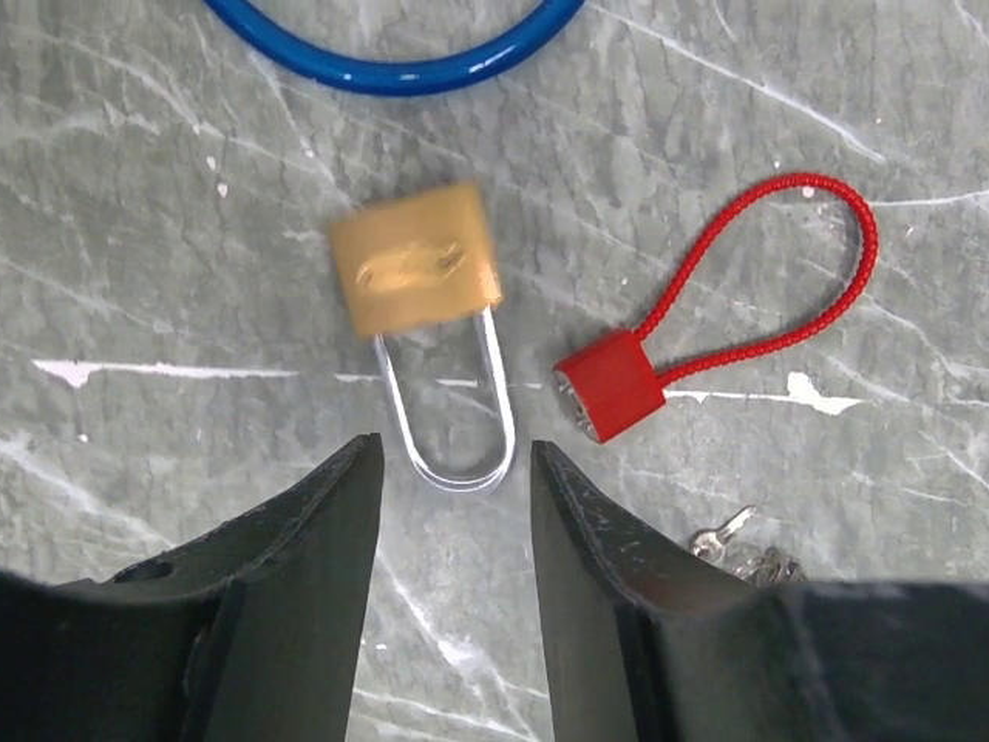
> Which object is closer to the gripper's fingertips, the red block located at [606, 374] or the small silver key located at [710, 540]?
The red block
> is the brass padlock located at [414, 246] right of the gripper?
Nope
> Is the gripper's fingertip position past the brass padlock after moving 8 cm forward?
Nope
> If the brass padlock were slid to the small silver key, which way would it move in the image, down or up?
Down
